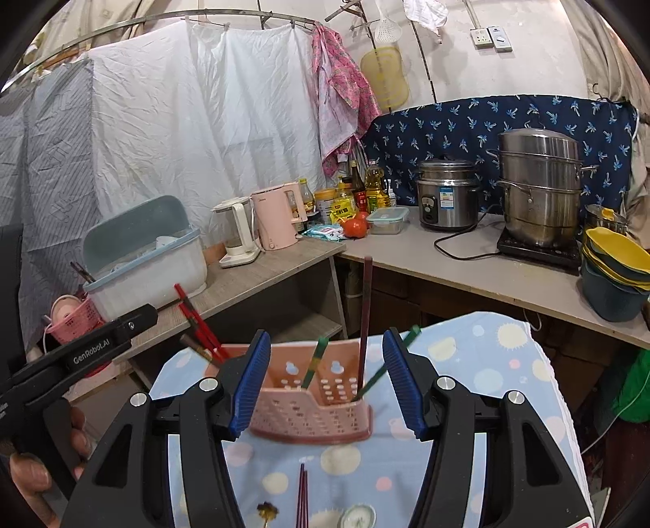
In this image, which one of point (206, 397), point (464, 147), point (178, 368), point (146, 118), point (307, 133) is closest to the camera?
point (206, 397)

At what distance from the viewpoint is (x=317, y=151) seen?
3.779 ft

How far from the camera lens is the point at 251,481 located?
0.805ft

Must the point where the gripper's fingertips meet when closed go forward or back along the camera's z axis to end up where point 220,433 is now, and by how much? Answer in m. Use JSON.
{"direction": "back", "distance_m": 0.069}

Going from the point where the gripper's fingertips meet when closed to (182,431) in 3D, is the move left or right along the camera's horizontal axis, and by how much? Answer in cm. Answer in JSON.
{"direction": "left", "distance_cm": 4.1}

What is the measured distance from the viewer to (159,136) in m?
0.671

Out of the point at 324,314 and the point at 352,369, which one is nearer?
the point at 352,369

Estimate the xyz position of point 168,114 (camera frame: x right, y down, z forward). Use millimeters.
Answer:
(-588, -591, 659)

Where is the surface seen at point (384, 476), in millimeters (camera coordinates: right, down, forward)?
(71, 251, 230)

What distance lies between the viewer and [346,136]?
46.41 inches

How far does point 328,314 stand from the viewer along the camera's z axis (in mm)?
1057

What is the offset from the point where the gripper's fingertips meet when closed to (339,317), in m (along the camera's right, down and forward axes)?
(0.050, 0.143, 0.883)

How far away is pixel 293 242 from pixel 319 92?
83.0 centimetres

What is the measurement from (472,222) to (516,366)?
67.5cm

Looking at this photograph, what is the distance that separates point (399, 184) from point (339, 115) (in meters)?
0.502

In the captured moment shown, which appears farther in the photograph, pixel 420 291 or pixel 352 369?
pixel 420 291

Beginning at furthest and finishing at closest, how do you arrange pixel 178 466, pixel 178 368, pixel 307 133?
1. pixel 307 133
2. pixel 178 368
3. pixel 178 466

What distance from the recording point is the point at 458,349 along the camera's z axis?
0.375 metres

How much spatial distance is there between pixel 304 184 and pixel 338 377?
0.996 m

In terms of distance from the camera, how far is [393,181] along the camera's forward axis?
1.310m

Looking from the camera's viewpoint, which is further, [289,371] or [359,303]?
[359,303]

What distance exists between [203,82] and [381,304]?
1180mm

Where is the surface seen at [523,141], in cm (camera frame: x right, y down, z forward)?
(50.3, -33.8, 42.7)

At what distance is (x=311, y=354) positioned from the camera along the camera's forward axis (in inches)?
11.40

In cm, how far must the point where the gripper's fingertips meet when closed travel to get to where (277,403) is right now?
17.0

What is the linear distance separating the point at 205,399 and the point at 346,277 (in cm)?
96.7

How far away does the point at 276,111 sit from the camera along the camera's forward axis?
0.979 meters
